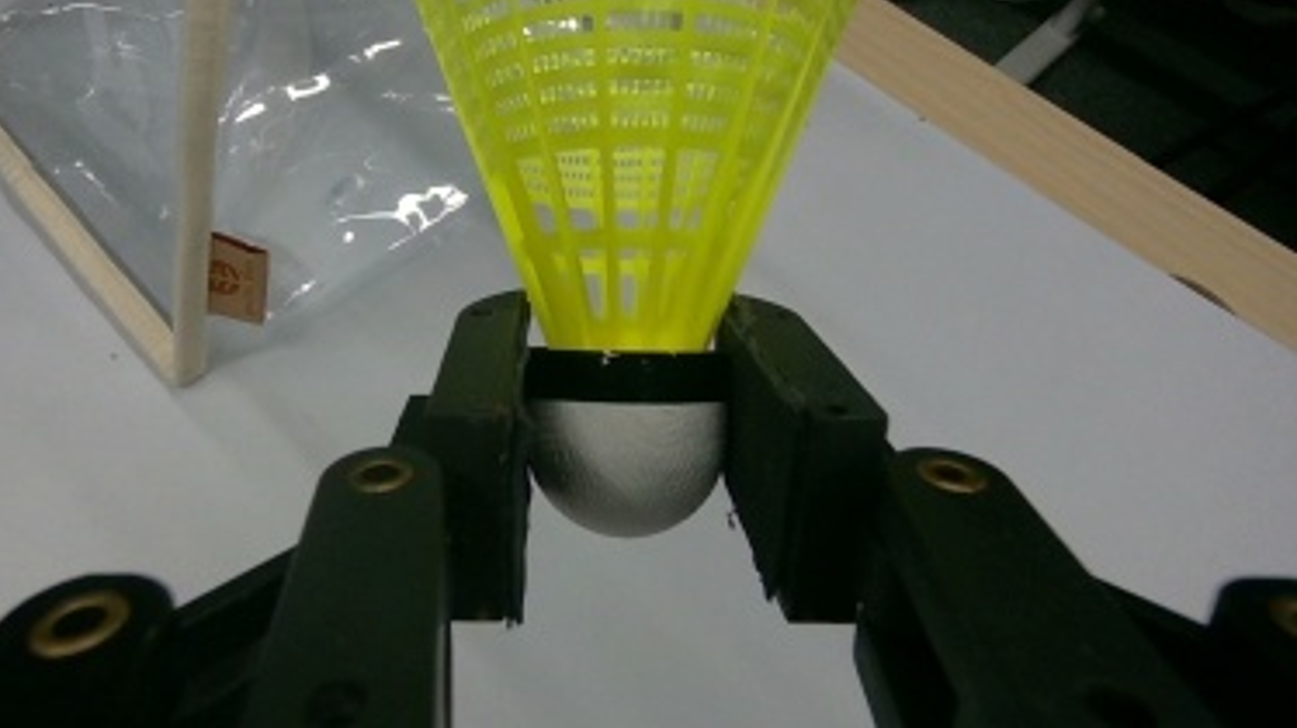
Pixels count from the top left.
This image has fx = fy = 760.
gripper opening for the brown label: 0.017 metres
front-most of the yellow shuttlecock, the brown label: the yellow shuttlecock
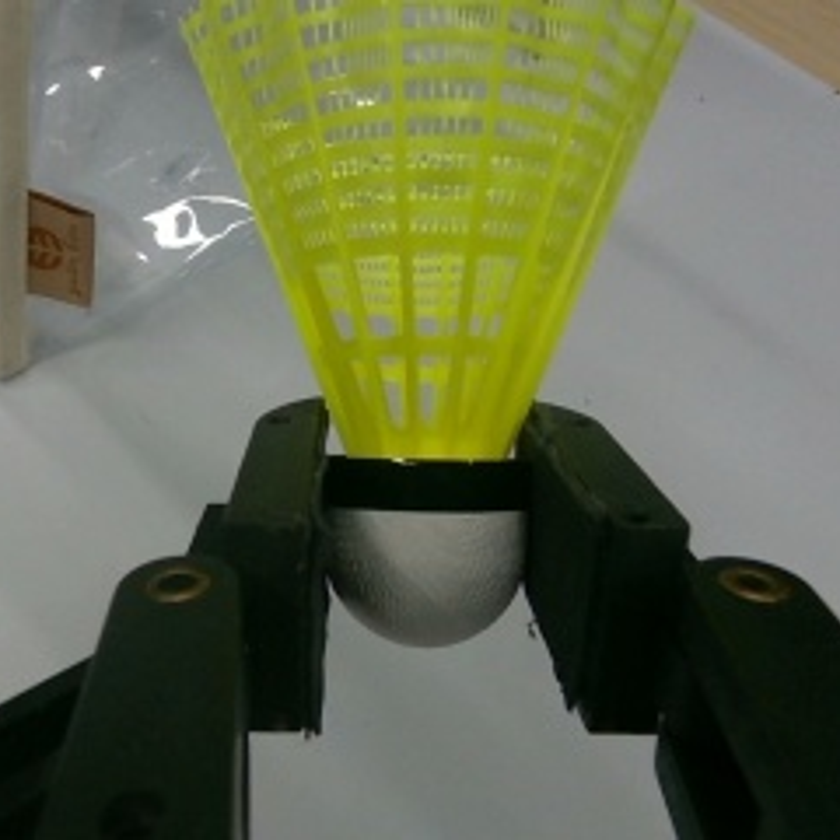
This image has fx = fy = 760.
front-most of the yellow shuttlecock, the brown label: the yellow shuttlecock
